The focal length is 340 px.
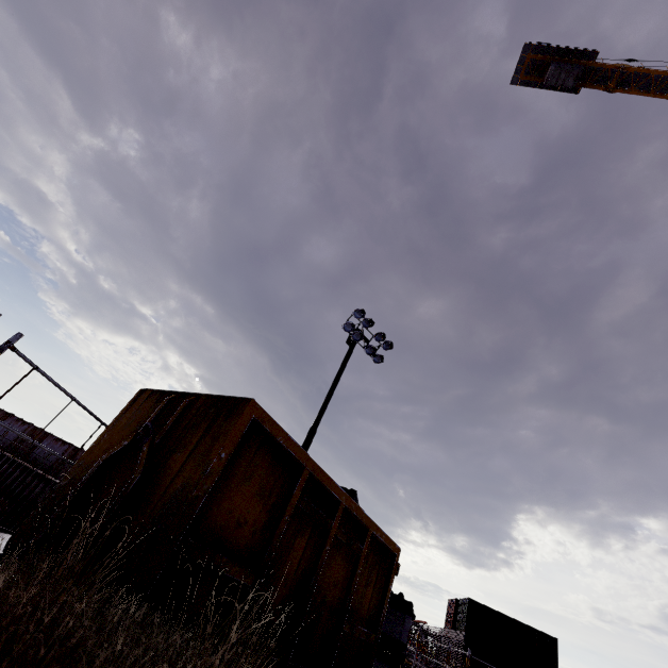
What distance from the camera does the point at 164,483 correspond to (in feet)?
8.19

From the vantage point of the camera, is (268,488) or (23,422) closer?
(268,488)

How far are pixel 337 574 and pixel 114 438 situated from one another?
272 centimetres

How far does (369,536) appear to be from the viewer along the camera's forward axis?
413 cm

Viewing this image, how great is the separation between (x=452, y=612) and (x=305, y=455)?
33.7 m

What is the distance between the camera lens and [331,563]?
3.59 m

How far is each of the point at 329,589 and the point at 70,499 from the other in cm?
260

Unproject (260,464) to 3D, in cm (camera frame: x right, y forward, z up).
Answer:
(-63, 287, -110)

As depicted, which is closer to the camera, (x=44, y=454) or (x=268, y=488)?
(x=268, y=488)

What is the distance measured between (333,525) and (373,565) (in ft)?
4.24

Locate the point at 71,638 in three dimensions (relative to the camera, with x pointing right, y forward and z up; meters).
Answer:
(-1.01, 1.30, -1.17)

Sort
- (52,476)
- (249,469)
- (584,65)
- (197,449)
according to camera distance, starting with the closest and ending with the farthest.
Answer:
(197,449), (249,469), (52,476), (584,65)

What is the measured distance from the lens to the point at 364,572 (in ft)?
13.5

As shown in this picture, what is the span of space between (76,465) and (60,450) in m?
28.2

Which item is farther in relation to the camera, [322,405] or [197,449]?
[322,405]

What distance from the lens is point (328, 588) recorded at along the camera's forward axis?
3526 mm

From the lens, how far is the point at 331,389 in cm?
1499

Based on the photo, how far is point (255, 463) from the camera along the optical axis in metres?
2.83

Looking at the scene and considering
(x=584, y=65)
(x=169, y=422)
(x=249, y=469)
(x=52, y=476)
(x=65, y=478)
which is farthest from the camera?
(x=584, y=65)

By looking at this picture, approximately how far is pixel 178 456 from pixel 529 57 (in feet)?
152

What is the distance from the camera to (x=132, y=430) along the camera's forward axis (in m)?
3.25

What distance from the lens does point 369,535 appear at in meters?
4.14

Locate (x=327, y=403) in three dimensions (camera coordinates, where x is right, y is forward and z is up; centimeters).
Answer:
(-30, 1459, -301)
